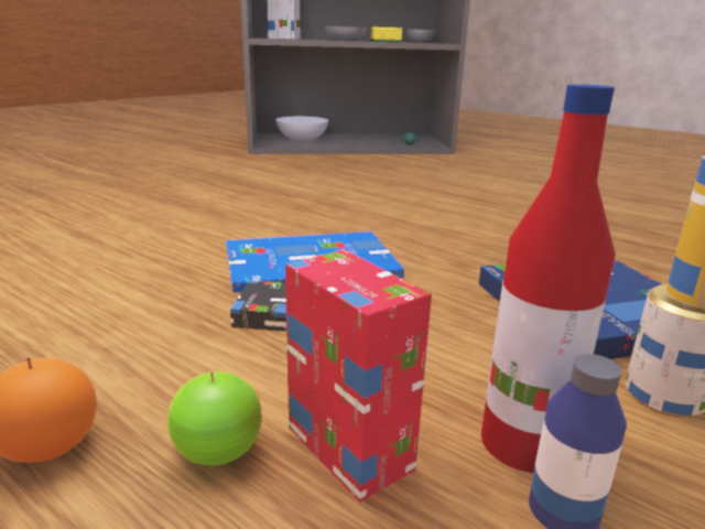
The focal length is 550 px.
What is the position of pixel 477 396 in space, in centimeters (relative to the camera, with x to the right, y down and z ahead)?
(12.5, 13.1, 54.5)

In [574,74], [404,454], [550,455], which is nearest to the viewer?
[550,455]

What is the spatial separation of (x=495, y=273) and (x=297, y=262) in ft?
1.324

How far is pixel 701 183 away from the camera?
463 millimetres

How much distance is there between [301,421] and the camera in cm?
46.8

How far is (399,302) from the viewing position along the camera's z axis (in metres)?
0.372

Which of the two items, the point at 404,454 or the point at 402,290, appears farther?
the point at 404,454

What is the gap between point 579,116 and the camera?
14.37 inches

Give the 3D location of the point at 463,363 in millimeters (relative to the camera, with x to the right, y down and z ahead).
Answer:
(122, 108, 600)

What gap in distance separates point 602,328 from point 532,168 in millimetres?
1005

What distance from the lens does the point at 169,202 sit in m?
1.134

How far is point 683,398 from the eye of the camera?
51.0cm

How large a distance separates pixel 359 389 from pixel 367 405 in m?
0.013

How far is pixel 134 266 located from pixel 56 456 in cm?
42.0

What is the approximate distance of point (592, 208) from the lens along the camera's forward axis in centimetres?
38.0

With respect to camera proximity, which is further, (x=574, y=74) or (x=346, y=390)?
(x=574, y=74)

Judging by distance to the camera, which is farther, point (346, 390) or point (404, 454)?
point (404, 454)

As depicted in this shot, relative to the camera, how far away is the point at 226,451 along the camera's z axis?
1.381ft

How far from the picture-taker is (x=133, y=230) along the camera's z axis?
96.6 cm

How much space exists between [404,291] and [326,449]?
0.497 feet

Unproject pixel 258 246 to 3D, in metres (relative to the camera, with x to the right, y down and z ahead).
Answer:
(-0.150, -0.029, 0.871)

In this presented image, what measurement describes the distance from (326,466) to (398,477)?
5.9 centimetres

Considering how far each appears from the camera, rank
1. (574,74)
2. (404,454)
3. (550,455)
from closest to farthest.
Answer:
(550,455) < (404,454) < (574,74)
